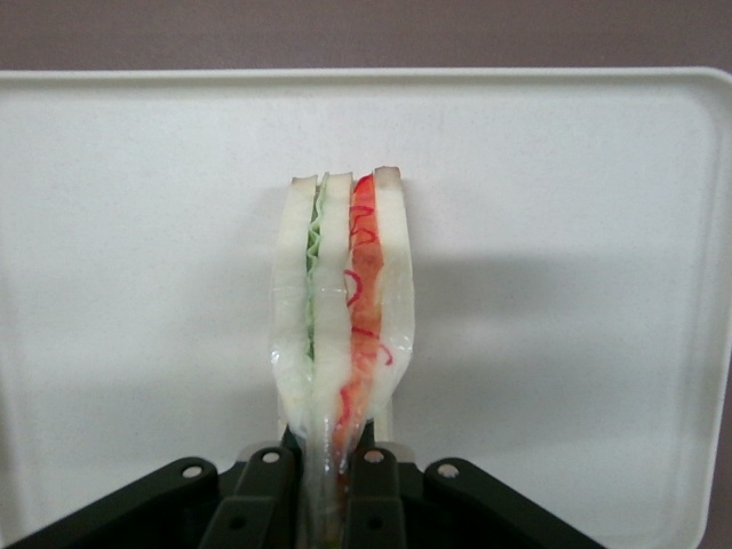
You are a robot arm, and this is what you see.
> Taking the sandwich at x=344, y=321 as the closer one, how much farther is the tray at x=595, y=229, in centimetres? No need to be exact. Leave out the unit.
7
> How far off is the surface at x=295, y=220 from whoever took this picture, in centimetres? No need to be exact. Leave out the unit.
17
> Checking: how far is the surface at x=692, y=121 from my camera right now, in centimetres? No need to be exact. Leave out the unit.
21
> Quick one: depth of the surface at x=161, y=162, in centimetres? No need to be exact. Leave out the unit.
21
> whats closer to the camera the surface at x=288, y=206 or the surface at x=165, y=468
surface at x=165, y=468
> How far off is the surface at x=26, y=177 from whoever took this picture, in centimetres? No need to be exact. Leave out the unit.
21
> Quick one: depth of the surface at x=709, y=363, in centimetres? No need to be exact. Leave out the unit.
23
